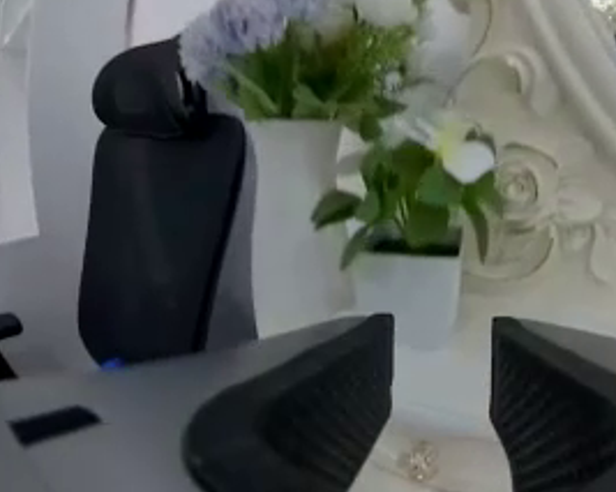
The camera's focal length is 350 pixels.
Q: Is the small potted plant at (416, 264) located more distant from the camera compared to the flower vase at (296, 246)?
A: no
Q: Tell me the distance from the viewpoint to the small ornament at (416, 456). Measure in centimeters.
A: roughly 20.2cm
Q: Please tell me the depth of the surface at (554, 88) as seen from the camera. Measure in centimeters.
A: roughly 18.0cm
